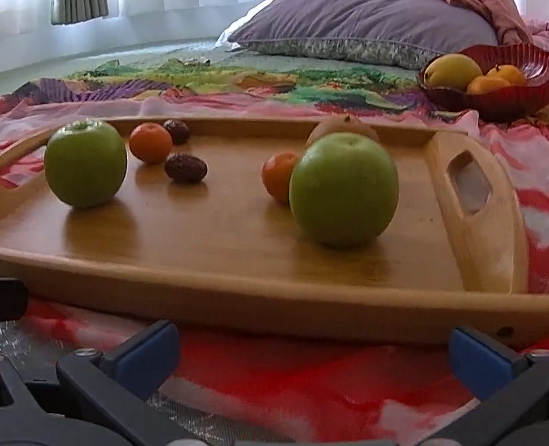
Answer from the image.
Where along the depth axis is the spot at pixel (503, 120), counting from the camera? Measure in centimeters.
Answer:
46.5
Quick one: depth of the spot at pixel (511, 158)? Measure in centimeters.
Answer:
33.5
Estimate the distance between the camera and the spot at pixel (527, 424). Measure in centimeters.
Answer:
6.1
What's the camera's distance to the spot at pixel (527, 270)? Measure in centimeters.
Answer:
16.4
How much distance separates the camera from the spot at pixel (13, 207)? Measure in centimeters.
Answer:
27.7
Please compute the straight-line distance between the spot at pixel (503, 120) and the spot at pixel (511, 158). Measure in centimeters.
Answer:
16.3
